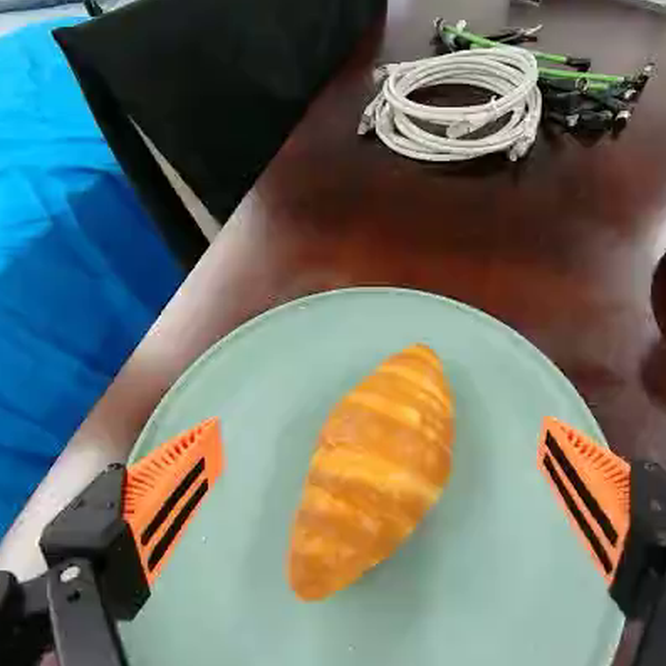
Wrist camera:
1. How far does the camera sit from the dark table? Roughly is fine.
The dark table sits 38cm from the camera.
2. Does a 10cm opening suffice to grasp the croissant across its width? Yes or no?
yes
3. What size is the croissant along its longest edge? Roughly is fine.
At full length, the croissant measures close to 13cm.
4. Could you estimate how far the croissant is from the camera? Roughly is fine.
Along the camera's viewing axis, the croissant is 18cm out.
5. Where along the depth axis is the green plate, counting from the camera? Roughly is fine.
The image puts the green plate at a depth of 17cm.
